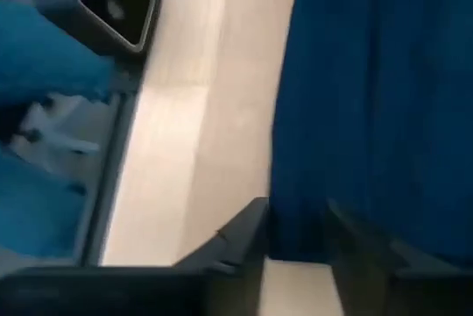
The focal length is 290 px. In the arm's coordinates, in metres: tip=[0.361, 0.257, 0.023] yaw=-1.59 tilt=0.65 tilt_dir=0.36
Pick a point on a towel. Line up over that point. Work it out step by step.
Towel: pixel (409, 114)
Going straight down, the gripper lands at: (302, 209)
Error right in the picture ≈ 0.045 m
Error up in the picture ≈ 0.039 m
Picture right, in the arm's axes = (cos(yaw), sin(yaw)) = (cos(-1.59), sin(-1.59)) = (-0.019, -1.000)
Picture up, in the arm's axes = (-sin(yaw), cos(yaw)) = (1.000, -0.019)
Move = error right * picture right + error up * picture up = 0.045 * (-0.019, -1.000) + 0.039 * (1.000, -0.019) = (0.038, -0.046) m
New position = tip + move = (0.361, 0.257) + (0.038, -0.046) = (0.399, 0.211) m
Length of the move = sqrt(0.038^2 + (-0.046)^2) = 0.060 m
Lined up to begin with (within 0.02 m)? 0.060 >= 0.02, so no
